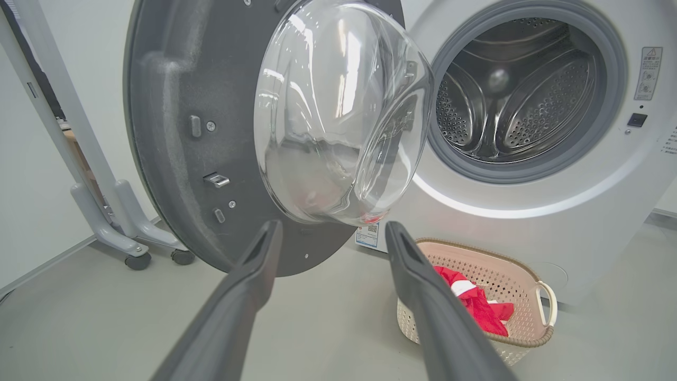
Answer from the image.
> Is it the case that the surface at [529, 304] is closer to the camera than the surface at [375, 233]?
Yes.
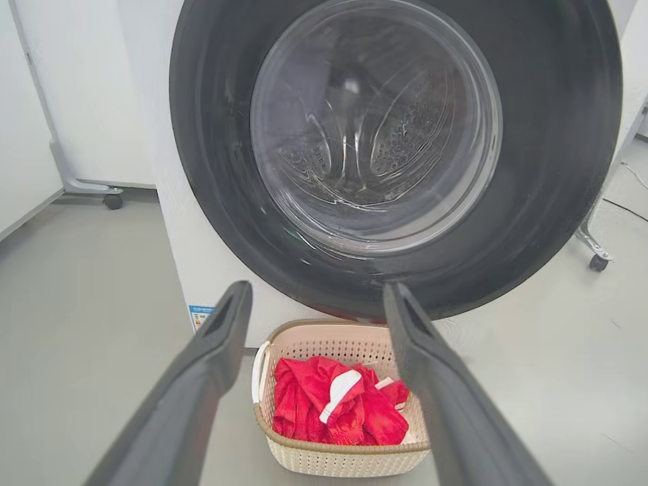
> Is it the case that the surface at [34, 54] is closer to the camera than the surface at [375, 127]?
No.
